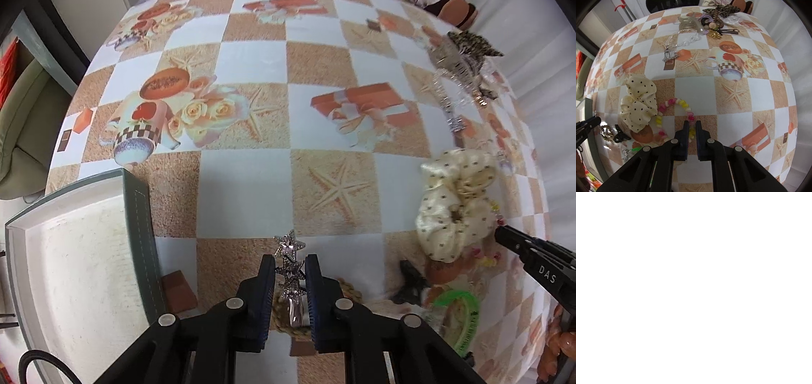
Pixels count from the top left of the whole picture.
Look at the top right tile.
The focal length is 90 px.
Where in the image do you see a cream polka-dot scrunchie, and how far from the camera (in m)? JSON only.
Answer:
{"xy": [639, 102], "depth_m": 0.110}

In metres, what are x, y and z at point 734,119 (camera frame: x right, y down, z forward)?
(0.069, 0.030, 0.134)

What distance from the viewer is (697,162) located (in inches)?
4.87

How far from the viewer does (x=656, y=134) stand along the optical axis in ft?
0.447

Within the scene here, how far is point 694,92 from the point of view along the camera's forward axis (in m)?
0.146

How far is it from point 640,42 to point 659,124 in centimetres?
22.4

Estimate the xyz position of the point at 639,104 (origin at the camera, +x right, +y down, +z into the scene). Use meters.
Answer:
(-0.071, 0.004, 0.108)

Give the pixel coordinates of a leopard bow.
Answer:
(721,9)

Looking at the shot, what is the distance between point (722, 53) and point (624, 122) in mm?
242

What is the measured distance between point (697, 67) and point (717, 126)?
0.346 ft

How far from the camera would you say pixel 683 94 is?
5.77 inches

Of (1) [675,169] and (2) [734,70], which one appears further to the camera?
(2) [734,70]

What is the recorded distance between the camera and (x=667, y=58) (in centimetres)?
16.2

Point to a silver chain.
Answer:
[679,43]

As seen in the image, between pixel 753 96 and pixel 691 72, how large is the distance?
12.2 centimetres

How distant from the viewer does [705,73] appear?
15.1cm

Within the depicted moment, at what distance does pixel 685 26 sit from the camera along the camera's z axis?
177 mm

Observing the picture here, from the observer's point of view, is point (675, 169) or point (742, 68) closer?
point (675, 169)

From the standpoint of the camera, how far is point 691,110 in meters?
0.141
